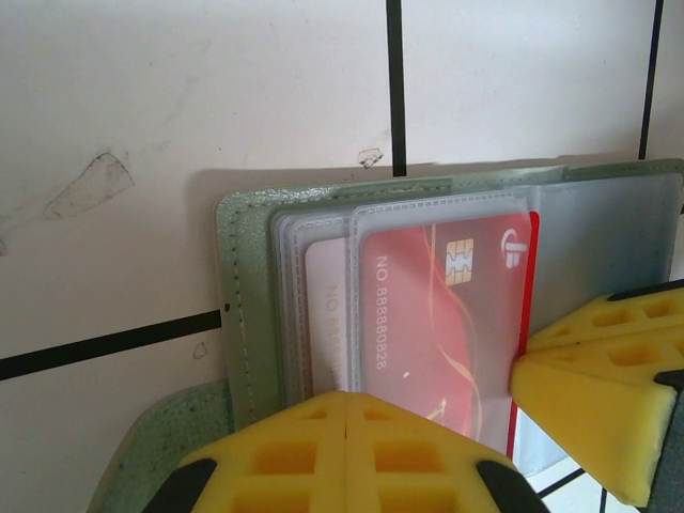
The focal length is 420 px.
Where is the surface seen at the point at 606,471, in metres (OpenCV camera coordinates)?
(0.064, 0.051, 0.101)

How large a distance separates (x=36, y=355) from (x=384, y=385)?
71mm

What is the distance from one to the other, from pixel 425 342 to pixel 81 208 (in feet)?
0.257

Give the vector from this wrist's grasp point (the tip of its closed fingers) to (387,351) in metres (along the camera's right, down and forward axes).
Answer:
(0.010, -0.013, 0.005)

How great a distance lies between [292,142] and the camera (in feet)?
0.288

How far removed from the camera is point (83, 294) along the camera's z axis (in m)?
0.076

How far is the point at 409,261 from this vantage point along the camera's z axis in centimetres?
9.6

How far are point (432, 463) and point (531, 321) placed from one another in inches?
2.79

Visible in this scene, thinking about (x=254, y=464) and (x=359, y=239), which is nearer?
(x=254, y=464)

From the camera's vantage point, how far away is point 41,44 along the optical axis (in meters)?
0.066

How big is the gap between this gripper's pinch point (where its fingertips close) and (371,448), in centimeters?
2.5

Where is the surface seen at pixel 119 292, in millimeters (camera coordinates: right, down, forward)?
(-41, 6, 79)

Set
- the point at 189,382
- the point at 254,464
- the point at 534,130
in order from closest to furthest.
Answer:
the point at 254,464
the point at 189,382
the point at 534,130

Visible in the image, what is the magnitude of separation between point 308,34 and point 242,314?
0.059m

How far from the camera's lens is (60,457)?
0.080 metres

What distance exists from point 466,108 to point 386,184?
31 millimetres

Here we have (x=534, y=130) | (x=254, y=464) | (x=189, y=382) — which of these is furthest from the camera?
(x=534, y=130)

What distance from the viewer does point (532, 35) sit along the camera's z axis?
111mm

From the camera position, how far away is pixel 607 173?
130 millimetres

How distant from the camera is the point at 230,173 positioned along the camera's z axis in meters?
0.084

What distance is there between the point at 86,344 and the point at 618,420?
0.114 metres

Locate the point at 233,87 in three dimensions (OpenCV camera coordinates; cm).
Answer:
(-2.0, -3.3, 8.0)

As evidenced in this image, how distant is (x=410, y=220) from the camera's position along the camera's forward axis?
9.5cm

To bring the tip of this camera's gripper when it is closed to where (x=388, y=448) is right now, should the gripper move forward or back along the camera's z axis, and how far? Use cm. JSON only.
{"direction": "back", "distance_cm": 2.2}

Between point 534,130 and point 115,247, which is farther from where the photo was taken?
point 534,130

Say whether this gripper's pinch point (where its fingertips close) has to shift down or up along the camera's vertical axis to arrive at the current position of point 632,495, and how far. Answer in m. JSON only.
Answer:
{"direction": "down", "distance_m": 0.021}
